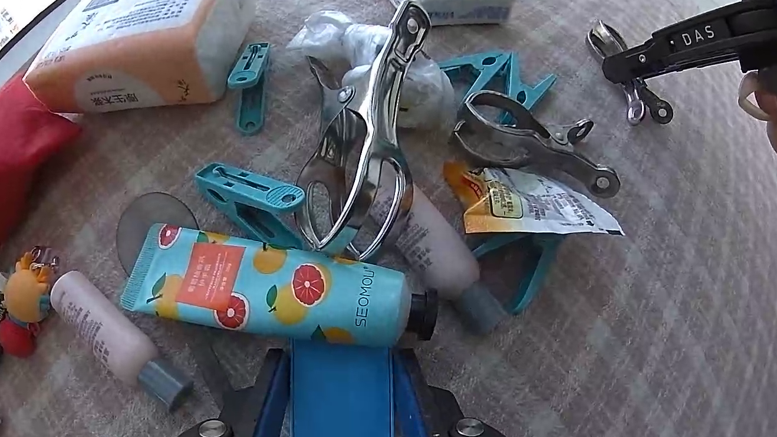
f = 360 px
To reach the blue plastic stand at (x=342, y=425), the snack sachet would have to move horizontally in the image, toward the left.
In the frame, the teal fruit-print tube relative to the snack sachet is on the left.
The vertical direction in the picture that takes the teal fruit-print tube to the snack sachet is up.
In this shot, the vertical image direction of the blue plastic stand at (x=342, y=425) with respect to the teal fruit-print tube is down.
